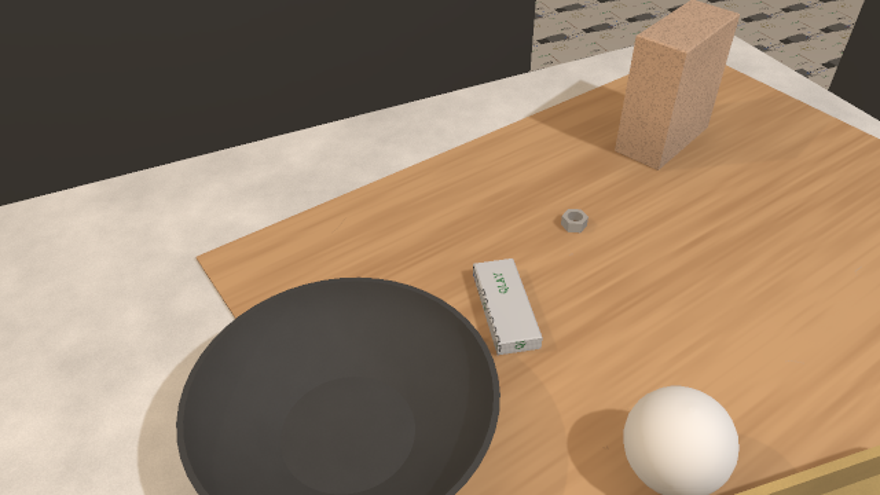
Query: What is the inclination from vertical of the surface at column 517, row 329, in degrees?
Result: About 90°.
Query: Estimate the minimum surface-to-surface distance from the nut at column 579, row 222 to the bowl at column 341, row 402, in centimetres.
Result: About 11.1 cm.
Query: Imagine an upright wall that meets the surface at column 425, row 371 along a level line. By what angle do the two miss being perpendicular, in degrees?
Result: About 35°.
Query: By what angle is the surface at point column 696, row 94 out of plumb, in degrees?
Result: About 0°.
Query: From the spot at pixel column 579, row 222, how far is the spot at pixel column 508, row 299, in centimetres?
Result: About 7.5 cm.
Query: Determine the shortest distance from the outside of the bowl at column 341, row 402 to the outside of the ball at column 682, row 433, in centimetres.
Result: About 5.0 cm.
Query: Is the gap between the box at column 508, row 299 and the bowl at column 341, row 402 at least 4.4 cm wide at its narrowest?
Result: No.
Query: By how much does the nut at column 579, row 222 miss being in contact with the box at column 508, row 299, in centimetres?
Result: About 4.5 cm.
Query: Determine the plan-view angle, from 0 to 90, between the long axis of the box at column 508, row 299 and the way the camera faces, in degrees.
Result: About 9°.
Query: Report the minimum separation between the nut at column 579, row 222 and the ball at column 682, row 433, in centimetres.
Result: About 12.7 cm.
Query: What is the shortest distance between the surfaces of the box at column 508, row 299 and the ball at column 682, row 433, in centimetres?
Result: About 5.8 cm.
